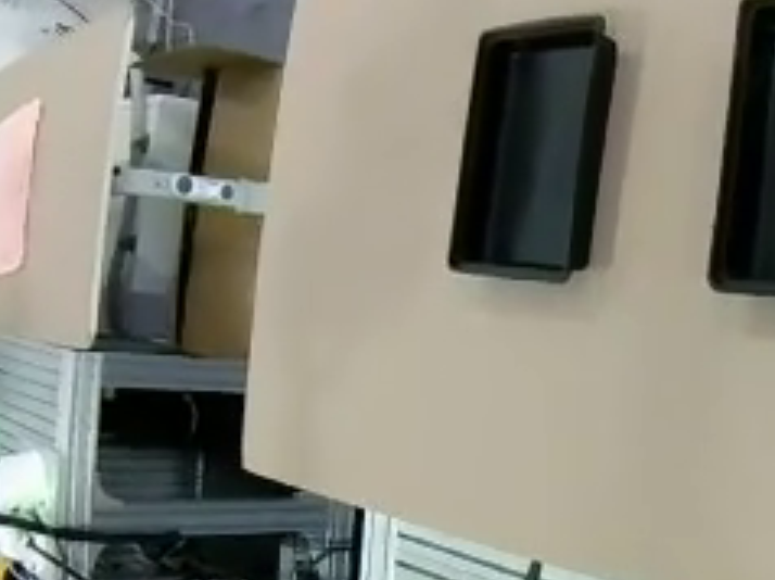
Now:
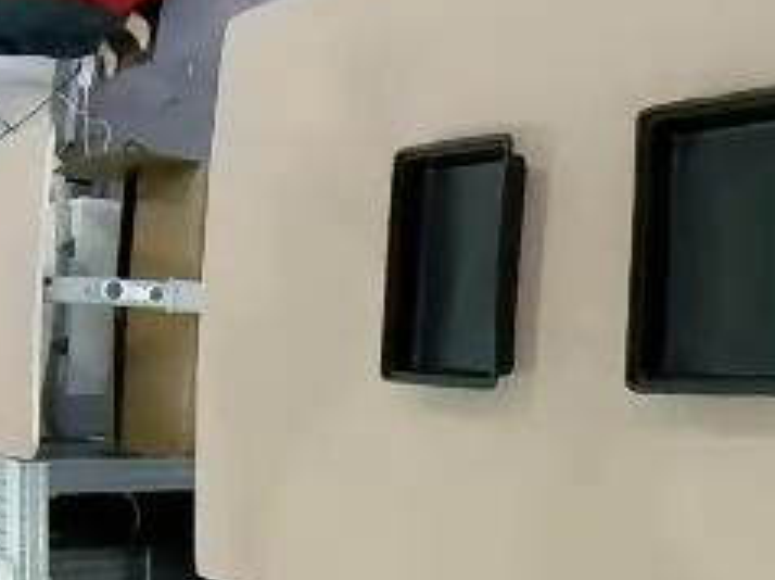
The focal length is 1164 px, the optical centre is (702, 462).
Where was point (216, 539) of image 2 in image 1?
[264, 431]
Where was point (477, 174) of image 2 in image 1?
[565, 58]
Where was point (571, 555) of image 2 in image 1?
[634, 464]
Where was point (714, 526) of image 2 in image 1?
out of view
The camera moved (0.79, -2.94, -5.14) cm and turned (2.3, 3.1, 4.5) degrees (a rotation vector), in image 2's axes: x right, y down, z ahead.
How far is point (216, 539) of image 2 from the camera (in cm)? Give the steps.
Same point in image 1: (264, 431)
Lens distortion: too large to triangulate
Estimated depth ≈ 113.0 cm
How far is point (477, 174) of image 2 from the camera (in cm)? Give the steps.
Same point in image 1: (565, 58)
Lens distortion: too large to triangulate
Estimated depth ≈ 88.4 cm
